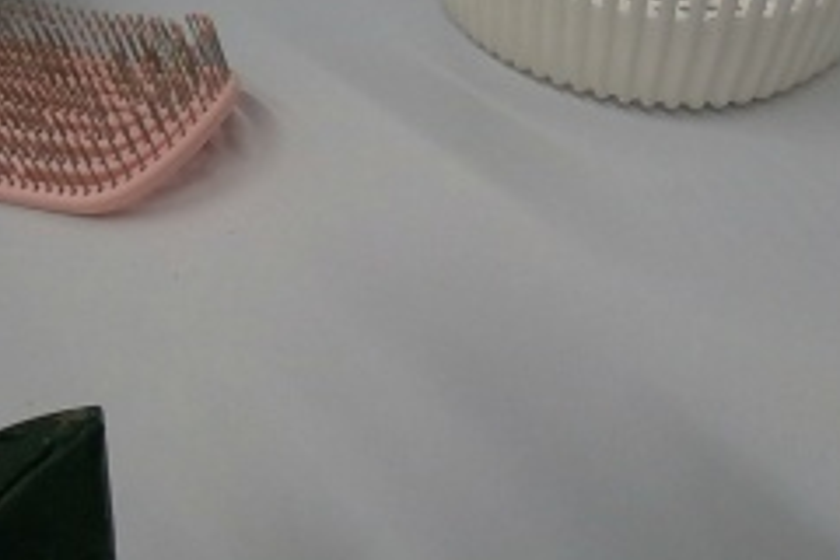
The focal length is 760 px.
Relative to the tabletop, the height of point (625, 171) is 0.000 m.
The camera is 0.152 m above the tabletop.
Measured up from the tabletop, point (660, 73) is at 0.016 m.
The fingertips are 0.056 m off the tabletop.
